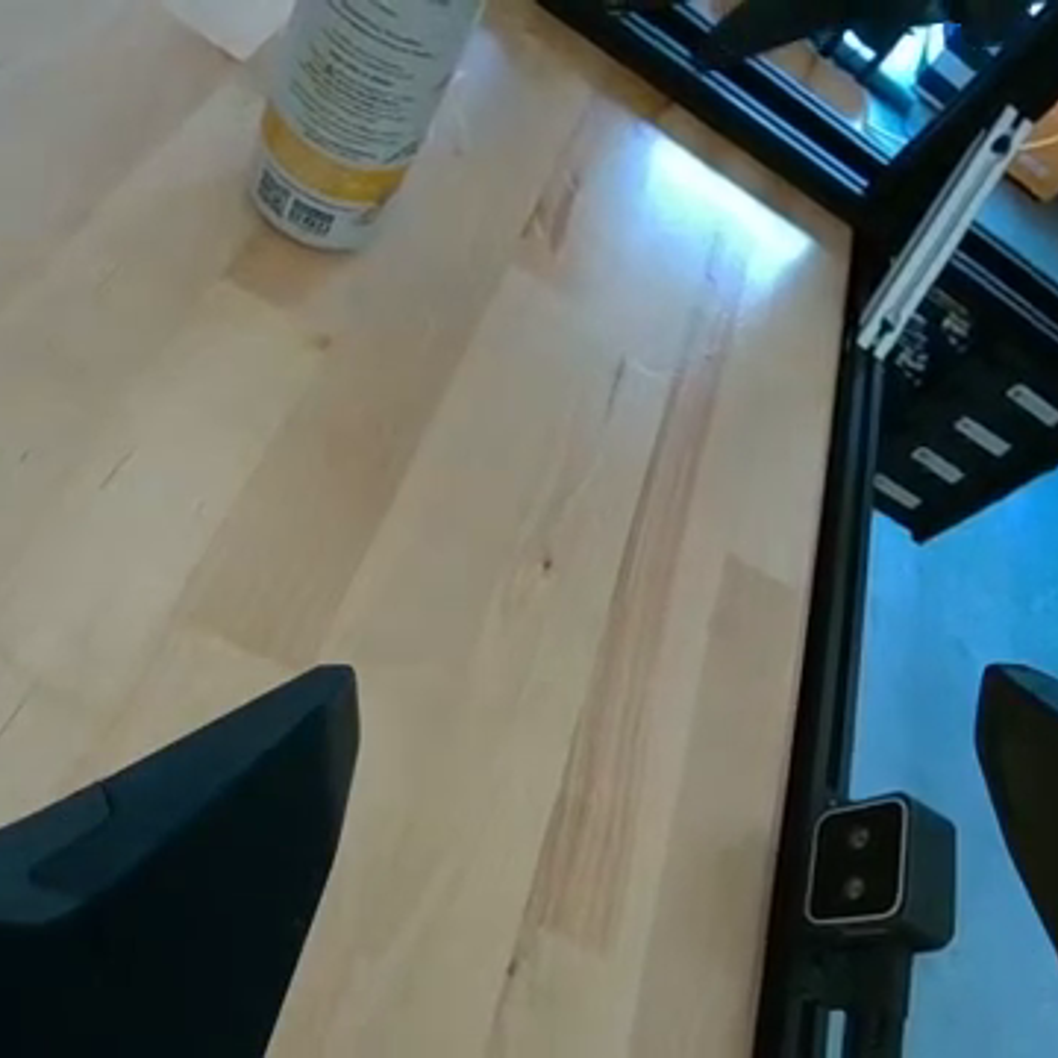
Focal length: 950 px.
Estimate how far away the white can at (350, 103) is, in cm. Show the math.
True span ≈ 5.4 cm
Endpoints: (279, 73), (425, 136)
Apparent span = sqrt((425 - 279)^2 + (136 - 73)^2) = 159 px
Distance = focal length * true span / apparent span = 950 * 5.4 / 159 = 32.3 cm
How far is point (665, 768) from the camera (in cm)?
35.3
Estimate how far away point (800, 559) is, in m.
0.443
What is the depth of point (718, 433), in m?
0.455
